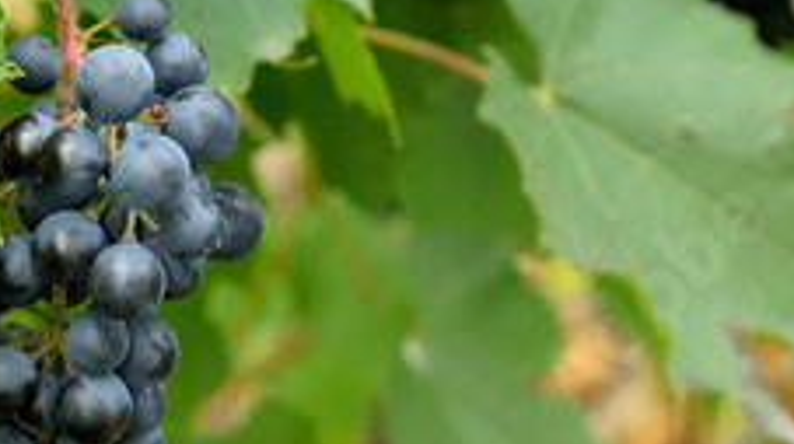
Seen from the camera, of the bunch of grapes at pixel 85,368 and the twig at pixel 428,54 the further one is the twig.
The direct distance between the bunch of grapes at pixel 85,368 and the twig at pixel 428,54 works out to 21 centimeters.
